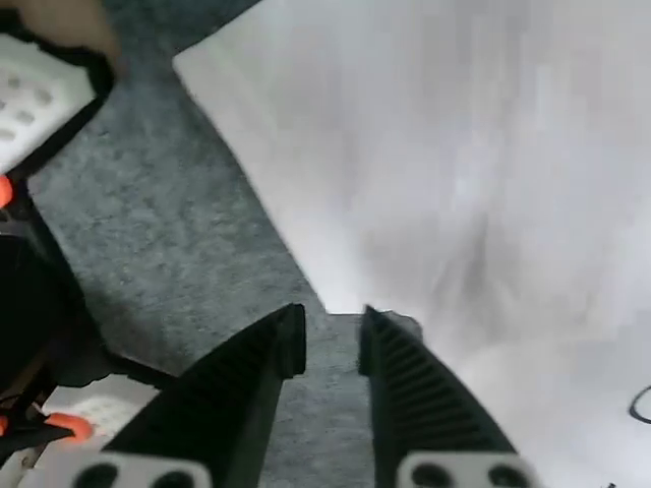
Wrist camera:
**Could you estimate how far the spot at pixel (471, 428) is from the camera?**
Approx. 3.4 inches

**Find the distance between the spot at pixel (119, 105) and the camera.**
Approx. 6.1 inches

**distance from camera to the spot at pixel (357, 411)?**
Approx. 9.4 inches

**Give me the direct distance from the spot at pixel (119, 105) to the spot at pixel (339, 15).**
Approx. 3.1 inches

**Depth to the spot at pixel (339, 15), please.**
Approx. 5.3 inches

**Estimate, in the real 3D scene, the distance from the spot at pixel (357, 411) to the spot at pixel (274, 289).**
Approx. 3.5 inches

